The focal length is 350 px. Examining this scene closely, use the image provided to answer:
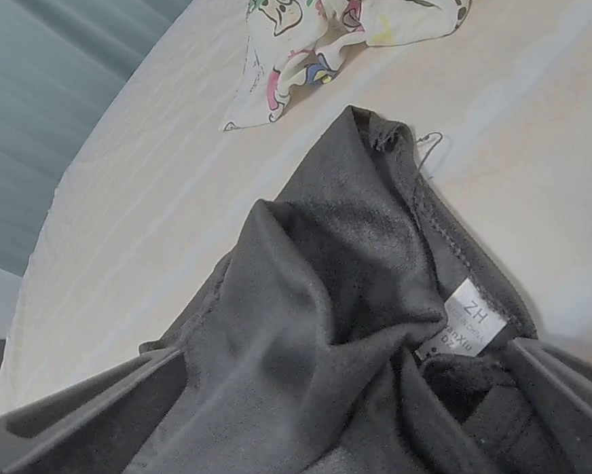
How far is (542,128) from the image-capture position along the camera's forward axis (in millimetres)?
103

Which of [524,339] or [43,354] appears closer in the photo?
[524,339]

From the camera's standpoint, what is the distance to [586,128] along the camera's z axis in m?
0.091

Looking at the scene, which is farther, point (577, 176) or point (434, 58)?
point (434, 58)

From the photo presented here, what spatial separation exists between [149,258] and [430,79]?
262mm

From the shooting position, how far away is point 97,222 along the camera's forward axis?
0.505 m

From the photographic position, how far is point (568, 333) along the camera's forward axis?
0.081 metres

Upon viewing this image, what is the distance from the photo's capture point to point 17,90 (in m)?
1.285

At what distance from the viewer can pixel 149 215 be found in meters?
0.340

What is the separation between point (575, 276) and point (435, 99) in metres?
0.097

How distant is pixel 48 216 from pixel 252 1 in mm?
1266

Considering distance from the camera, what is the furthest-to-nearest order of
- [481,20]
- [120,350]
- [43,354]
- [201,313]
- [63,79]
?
[63,79], [43,354], [120,350], [201,313], [481,20]

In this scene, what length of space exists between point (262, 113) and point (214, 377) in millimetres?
171

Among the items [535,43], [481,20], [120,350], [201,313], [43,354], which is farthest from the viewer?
[43,354]

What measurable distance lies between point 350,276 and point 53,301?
2.000 ft

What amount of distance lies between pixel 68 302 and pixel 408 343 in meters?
0.509

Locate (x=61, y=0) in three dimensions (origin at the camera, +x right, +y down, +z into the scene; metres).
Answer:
(-0.964, -0.881, 1.067)

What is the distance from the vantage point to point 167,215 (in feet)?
1.007

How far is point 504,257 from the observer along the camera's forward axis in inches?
4.02

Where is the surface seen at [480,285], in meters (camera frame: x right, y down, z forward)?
(0.057, 0.017, 0.103)

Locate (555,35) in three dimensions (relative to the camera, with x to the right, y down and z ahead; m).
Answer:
(0.107, -0.080, 0.106)

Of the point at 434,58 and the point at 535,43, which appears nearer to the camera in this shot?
the point at 535,43

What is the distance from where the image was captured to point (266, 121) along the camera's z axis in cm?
24.0
